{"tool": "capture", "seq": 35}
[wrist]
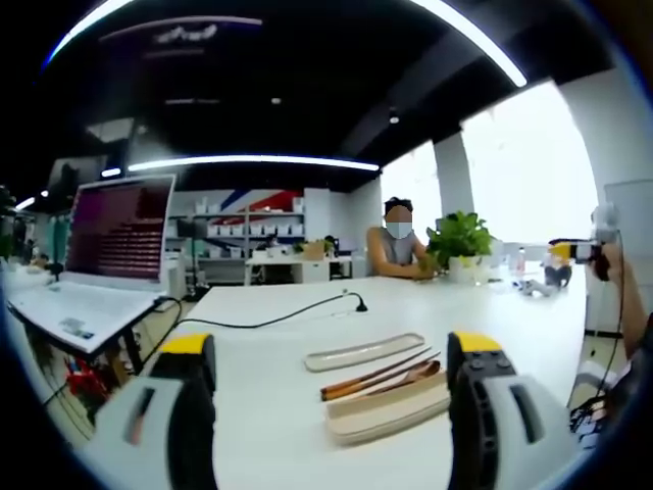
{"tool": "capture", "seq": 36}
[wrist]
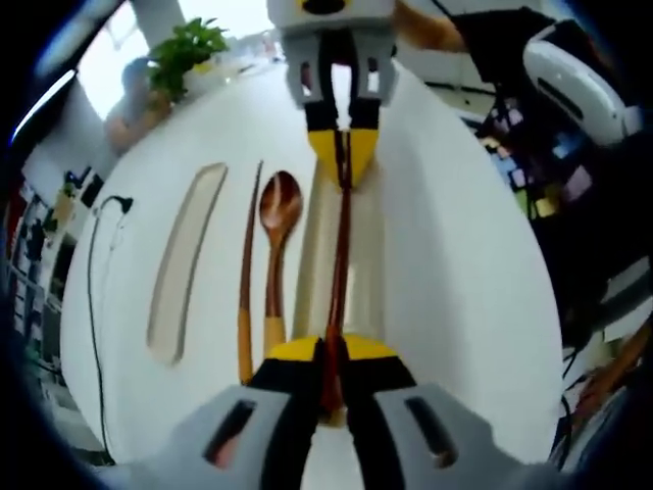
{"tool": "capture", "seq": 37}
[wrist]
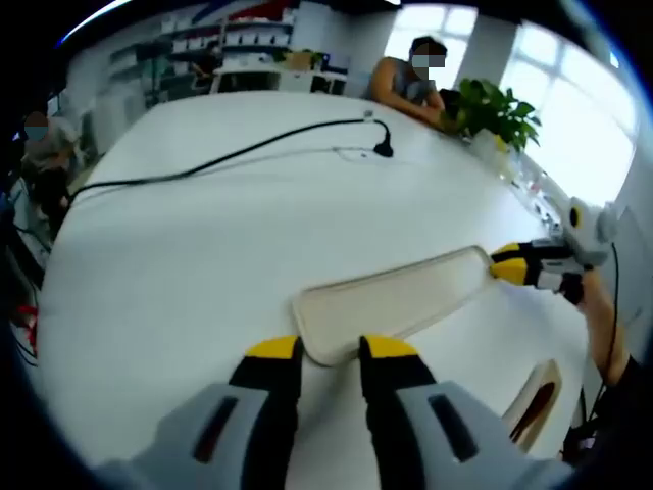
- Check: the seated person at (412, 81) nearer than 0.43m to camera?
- no
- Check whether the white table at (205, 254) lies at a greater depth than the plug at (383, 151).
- no
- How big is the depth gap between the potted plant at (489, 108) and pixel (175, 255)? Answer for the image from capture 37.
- 0.38m
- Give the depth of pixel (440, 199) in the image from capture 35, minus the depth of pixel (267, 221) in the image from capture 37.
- 2.70m
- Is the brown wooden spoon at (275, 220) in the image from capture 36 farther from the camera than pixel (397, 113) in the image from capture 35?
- no
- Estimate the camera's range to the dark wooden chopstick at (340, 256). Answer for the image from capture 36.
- 0.14m
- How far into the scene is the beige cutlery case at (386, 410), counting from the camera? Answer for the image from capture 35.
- 0.19m
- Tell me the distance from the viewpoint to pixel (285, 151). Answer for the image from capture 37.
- 0.28m
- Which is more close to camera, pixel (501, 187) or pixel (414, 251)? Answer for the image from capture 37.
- pixel (414, 251)
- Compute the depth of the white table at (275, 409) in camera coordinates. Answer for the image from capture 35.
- 0.20m
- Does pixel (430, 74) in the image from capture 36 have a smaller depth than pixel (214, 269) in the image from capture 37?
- no
